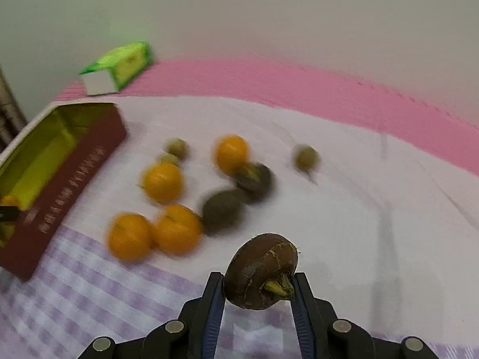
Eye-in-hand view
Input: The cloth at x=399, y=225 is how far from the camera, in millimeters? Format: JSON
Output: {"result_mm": 203}
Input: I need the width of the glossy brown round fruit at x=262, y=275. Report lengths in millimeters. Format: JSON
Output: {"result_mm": 30}
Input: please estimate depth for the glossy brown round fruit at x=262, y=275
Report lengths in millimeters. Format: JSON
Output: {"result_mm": 103}
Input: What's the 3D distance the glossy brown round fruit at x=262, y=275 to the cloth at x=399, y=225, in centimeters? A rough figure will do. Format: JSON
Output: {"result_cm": 17}
